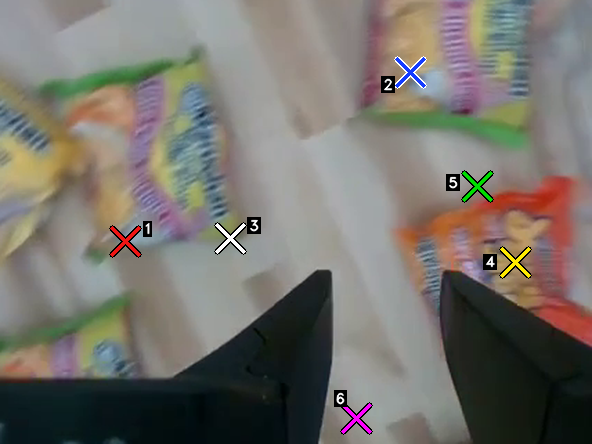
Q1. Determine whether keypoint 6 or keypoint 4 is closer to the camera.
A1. keypoint 4

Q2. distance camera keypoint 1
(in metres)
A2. 0.329 meters

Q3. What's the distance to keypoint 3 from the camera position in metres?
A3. 0.338 meters

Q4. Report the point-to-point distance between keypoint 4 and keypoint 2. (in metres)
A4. 0.142 meters

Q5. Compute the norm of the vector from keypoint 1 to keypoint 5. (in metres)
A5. 0.260 meters

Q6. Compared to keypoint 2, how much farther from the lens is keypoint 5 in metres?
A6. 0.045 meters

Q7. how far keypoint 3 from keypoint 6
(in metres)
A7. 0.182 meters

